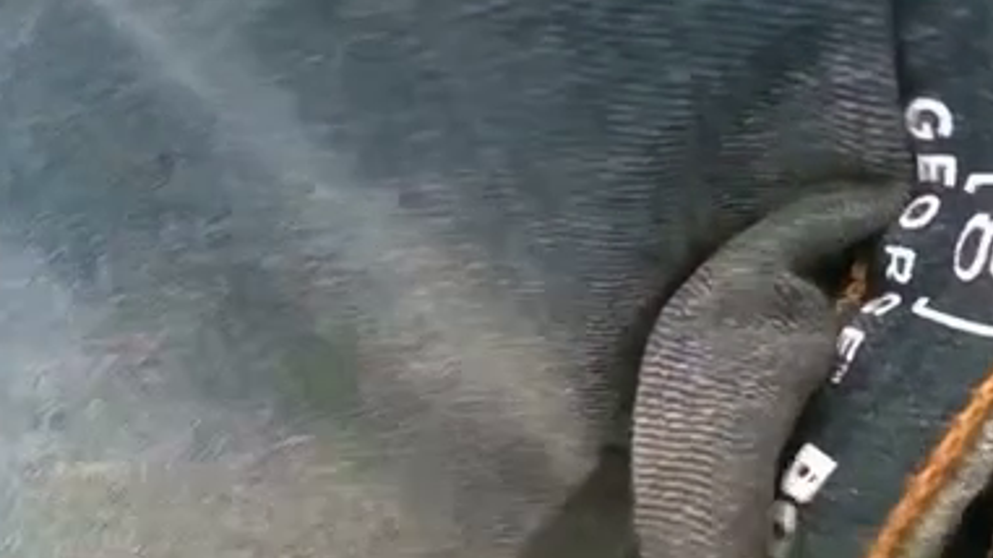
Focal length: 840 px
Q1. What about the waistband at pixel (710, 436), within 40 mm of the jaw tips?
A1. Yes.

